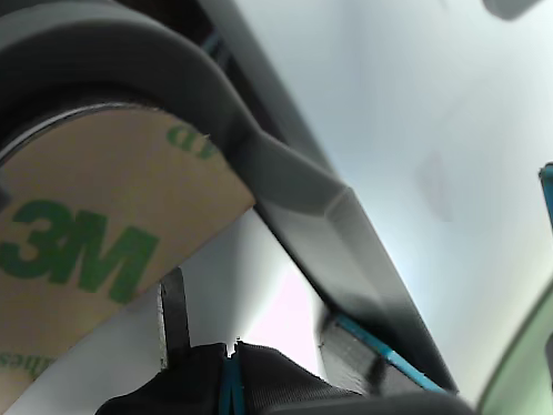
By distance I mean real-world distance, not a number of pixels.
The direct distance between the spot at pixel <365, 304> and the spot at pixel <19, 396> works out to 6.4 cm.
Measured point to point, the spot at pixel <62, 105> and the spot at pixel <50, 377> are 4.3 cm apart.
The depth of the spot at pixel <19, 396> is 10.9 cm.
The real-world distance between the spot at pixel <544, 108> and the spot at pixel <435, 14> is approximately 12.4 cm.
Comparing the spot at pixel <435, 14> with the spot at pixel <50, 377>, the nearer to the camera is the spot at pixel <50, 377>.
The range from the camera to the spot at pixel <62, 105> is 9.5 cm.
